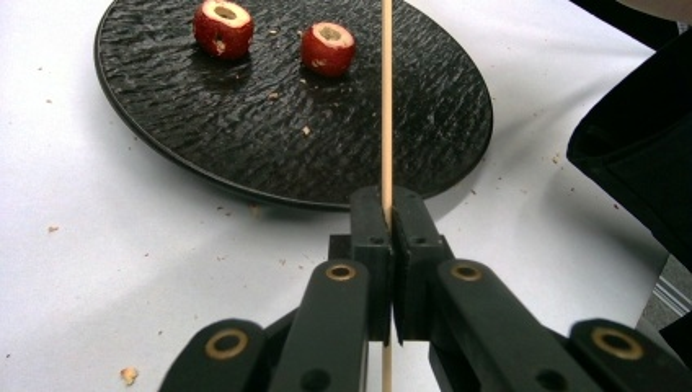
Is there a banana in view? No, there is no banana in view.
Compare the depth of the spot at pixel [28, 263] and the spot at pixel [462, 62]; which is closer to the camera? The spot at pixel [28, 263].
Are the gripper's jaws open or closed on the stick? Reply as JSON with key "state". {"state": "closed"}
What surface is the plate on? The plate is on a white surface scattered with crumbs.
